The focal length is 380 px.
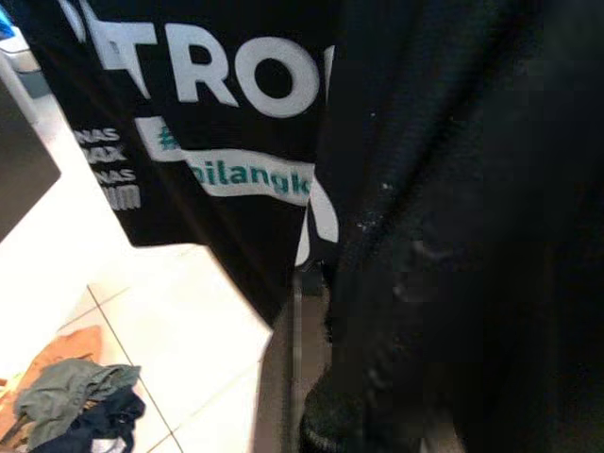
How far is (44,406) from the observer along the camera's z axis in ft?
3.233

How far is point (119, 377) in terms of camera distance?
1.061 metres

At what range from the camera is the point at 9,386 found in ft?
3.553

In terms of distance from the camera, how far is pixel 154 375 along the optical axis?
1063mm

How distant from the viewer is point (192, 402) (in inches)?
39.05

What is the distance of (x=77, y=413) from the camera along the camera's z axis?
978 millimetres

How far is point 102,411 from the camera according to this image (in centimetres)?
98.0
